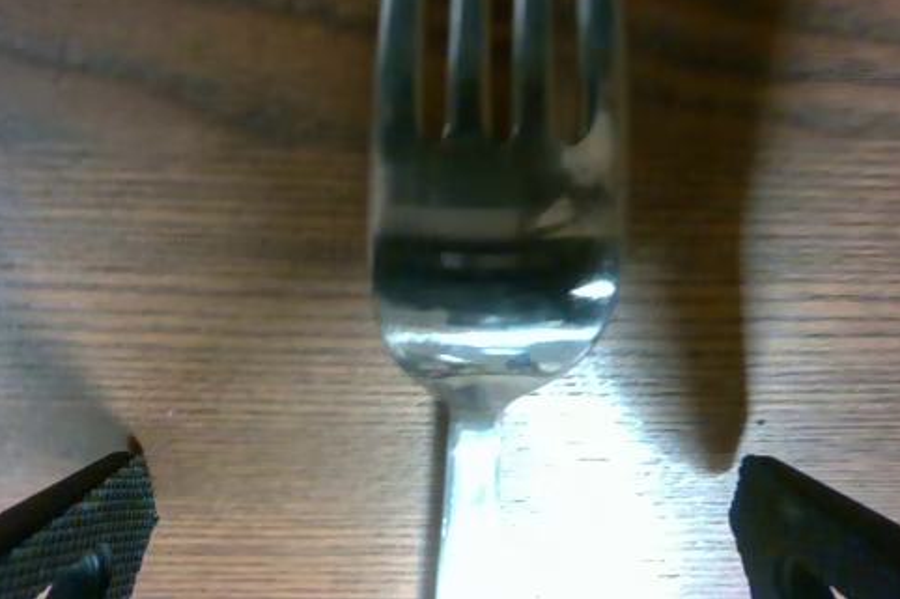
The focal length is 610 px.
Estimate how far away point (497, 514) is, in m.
0.104
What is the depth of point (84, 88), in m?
0.070
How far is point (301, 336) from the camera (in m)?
0.086
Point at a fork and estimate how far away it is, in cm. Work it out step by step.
Position in the image: (497, 211)
Endpoints: (372, 264), (618, 264)
Span in the image = 618 - 372 = 246 px
Actual span ~ 2.6 cm
Depth = focal length * actual span / span in the image = 610 * 2.6 / 246 = 6.4 cm
